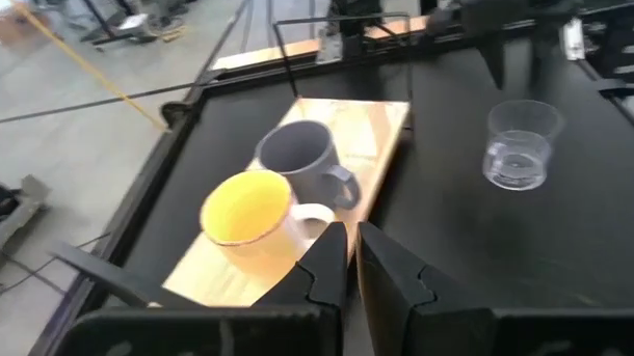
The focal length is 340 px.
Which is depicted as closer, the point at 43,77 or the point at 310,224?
the point at 310,224

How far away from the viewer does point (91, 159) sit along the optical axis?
2326 millimetres

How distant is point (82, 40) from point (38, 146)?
2388 millimetres

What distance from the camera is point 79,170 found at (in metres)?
2.270

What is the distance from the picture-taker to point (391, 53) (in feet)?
2.314

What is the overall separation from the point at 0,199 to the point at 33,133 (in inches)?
51.74

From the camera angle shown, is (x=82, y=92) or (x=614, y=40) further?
(x=82, y=92)

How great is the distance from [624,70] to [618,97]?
0.843ft

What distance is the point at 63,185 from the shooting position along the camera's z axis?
219.5 cm

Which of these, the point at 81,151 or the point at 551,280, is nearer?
the point at 551,280

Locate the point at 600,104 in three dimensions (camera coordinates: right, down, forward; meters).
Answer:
(0.409, -0.107, 0.476)

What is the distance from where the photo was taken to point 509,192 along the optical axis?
1.356ft

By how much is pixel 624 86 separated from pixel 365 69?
42.4 centimetres

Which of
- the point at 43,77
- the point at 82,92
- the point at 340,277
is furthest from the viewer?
the point at 43,77

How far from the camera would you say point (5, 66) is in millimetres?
4134

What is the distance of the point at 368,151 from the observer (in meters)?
0.466

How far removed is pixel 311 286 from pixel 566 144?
509mm

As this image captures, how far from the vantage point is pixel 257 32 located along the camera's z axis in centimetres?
312.9

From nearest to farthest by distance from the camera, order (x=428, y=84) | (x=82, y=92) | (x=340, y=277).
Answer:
(x=340, y=277) → (x=428, y=84) → (x=82, y=92)

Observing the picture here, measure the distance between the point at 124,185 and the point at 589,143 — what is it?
2.215 metres

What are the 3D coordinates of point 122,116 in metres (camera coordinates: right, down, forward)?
(-1.547, -0.487, 2.669)

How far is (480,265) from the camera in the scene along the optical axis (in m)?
0.360

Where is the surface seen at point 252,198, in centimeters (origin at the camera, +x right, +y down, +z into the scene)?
(-6.4, 2.0, 33.0)
